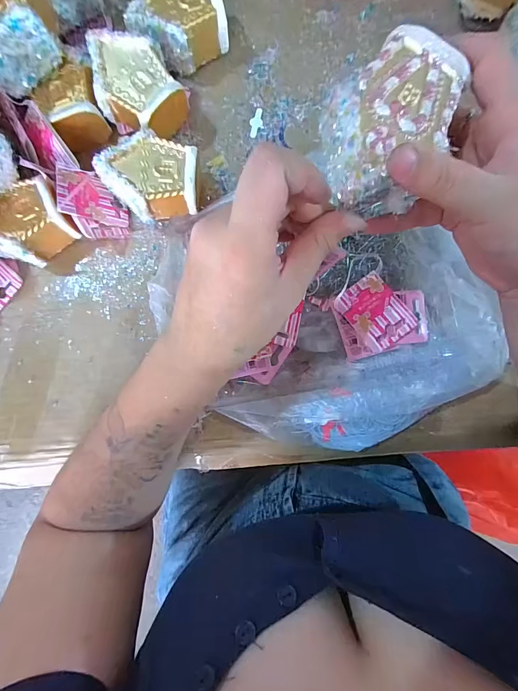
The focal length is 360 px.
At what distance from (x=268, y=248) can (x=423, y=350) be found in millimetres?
209

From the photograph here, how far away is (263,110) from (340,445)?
327 millimetres

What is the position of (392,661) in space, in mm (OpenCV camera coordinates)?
(70, 166, 187)

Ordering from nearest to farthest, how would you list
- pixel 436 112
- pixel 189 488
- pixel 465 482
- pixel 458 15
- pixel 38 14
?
pixel 436 112, pixel 38 14, pixel 458 15, pixel 189 488, pixel 465 482

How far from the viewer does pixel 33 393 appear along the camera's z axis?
0.34m

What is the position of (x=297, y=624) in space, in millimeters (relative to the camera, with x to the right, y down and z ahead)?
(22, 157, 201)

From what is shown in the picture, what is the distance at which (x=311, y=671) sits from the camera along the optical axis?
0.18 meters

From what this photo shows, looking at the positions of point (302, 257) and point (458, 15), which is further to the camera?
point (458, 15)

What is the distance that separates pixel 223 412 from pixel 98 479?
11.5 centimetres

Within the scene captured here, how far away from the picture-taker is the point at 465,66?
0.595 ft

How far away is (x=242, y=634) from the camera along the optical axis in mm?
195

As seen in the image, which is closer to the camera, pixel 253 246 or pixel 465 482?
pixel 253 246

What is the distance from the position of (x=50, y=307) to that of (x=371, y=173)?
12.25 inches

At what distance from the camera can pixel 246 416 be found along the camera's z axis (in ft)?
1.08

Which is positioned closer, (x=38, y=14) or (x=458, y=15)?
(x=38, y=14)

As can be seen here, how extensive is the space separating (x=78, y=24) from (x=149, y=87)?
0.13m

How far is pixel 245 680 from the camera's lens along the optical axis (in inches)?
7.09

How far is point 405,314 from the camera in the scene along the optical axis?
0.990ft

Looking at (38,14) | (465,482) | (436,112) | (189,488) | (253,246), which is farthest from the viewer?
(465,482)

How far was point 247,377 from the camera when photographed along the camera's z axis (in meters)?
0.32

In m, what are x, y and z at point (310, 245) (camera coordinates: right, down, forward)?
(0.029, -0.056, 0.200)

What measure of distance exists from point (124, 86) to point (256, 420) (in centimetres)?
30.8

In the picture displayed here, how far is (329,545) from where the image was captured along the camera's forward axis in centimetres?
23.6
